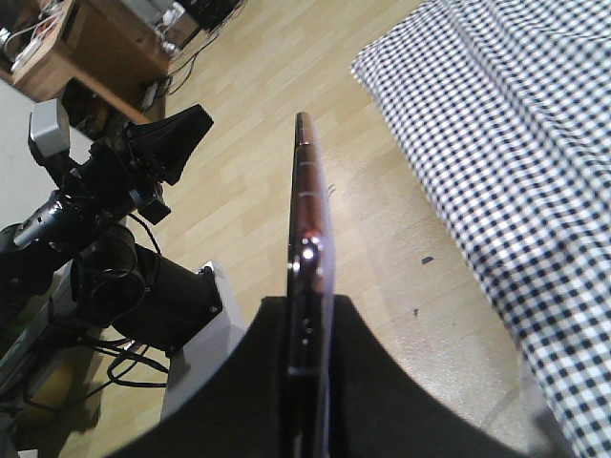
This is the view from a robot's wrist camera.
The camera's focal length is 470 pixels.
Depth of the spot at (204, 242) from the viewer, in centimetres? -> 207.4 centimetres or so.
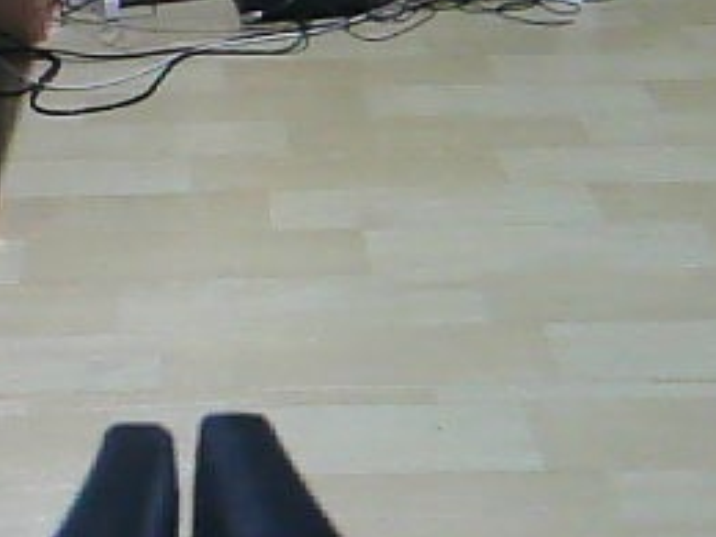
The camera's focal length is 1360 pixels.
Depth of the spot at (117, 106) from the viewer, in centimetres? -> 233.5 centimetres or so.
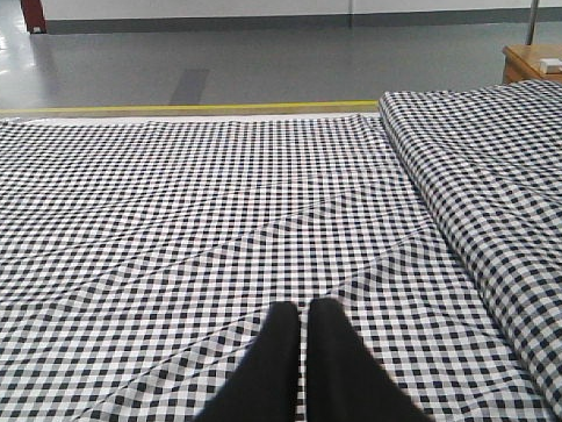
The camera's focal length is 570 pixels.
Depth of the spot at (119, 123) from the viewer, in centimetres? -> 152.4 centimetres or so.
